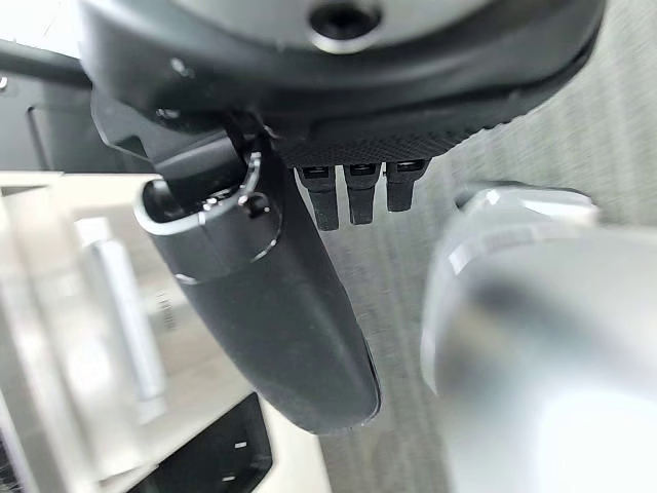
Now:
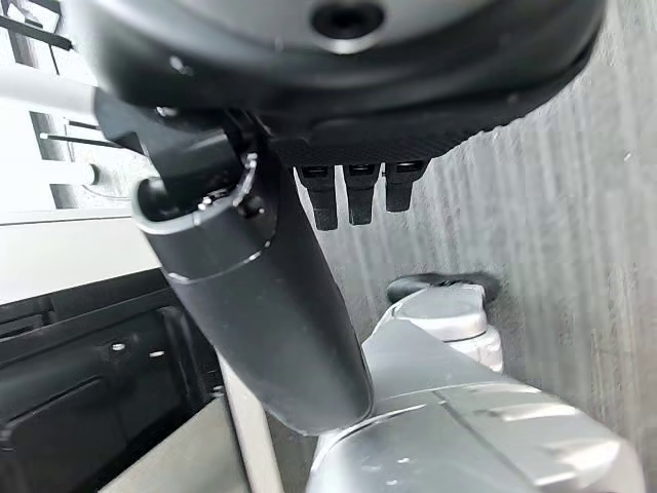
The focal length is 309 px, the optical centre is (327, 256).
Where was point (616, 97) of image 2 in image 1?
out of view
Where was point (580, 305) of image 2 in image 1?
[577, 159]
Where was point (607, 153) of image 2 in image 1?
out of view
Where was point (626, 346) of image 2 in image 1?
[630, 198]
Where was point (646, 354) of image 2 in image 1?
[653, 204]
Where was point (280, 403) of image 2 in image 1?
on the gripper
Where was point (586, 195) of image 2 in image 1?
hidden
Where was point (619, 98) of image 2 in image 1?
out of view
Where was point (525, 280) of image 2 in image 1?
[518, 142]
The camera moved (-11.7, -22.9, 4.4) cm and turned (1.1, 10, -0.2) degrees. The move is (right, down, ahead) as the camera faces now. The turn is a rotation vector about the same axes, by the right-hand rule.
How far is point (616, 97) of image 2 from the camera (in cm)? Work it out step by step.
In image 1: out of view, so can't triangulate
Depth ~ 47.1 cm
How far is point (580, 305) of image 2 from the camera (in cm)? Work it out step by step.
In image 1: (577, 159)
Lens distortion: small
With the camera's turn undone = (577, 159) rotated by (-1.1, -10, 0.2) degrees = (497, 177)
Parallax in y = 177 - 305 = -128 px
Pixels from centre = 177 - 256 = -79 px
Depth = (focal length * move down - pixels from centre * move ahead) / parallax = (309 * (-22.9) - (-79) * 4.4) / (-128) = (-7076.1 - (-347.6)) / (-128) = -6728.5 / (-128) = 52.6 cm
